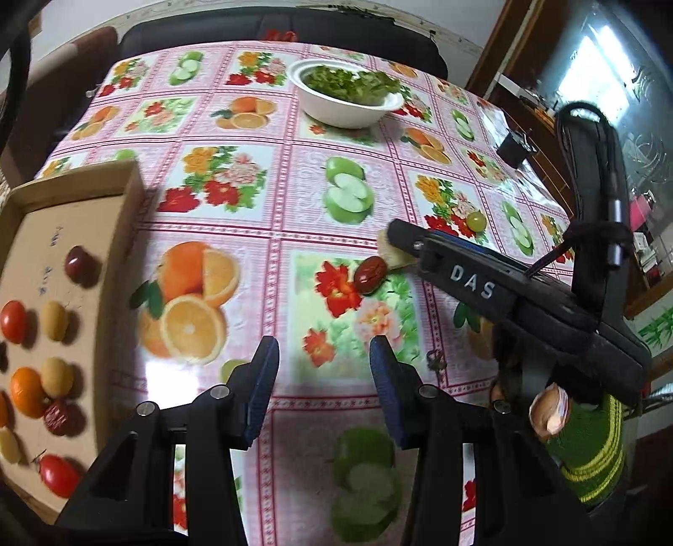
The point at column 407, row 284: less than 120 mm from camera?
no
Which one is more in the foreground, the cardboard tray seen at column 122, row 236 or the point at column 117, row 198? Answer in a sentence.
The cardboard tray seen at column 122, row 236 is in front.
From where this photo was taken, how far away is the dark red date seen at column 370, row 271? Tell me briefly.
Estimated at 177 mm.
